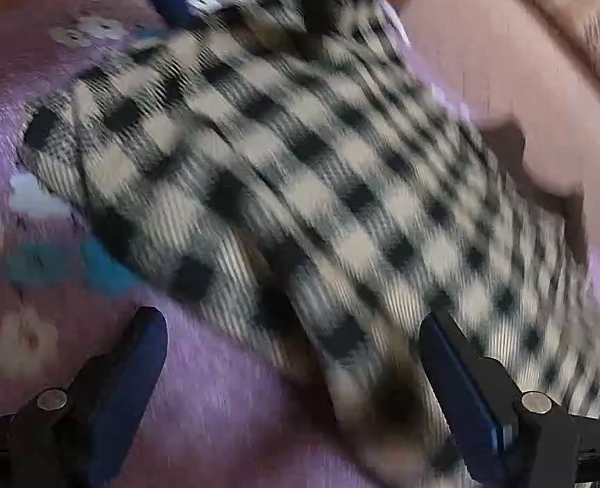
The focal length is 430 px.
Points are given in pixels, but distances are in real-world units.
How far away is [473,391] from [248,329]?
6.4cm

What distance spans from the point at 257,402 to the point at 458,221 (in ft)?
0.339

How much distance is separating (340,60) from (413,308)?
4.52 inches

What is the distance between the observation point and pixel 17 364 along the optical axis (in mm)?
85

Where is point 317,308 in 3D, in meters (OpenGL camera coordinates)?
(0.004, -0.016, -0.104)

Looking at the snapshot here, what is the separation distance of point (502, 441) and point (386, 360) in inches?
1.79

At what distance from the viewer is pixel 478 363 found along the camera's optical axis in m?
0.089

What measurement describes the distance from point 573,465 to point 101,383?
91 millimetres

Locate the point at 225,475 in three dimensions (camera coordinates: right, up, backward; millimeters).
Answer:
(-20, -63, -102)

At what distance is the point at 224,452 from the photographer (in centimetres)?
10.6

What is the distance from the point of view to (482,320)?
152 millimetres

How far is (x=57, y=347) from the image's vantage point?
94mm

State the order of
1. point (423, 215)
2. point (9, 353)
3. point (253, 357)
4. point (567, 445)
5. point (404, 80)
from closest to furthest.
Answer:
point (567, 445), point (9, 353), point (253, 357), point (423, 215), point (404, 80)

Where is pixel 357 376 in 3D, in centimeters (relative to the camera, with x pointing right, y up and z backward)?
(1.5, -3.5, -10.7)

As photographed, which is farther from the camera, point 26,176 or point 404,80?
point 404,80

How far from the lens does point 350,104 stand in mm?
162

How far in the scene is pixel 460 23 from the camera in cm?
47.8

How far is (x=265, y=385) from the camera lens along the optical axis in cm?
12.6

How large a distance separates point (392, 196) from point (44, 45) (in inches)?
6.12

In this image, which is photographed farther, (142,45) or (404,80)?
(404,80)

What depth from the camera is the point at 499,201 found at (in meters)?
0.213

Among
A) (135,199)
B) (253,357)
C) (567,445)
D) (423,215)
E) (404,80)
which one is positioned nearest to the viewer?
(567,445)
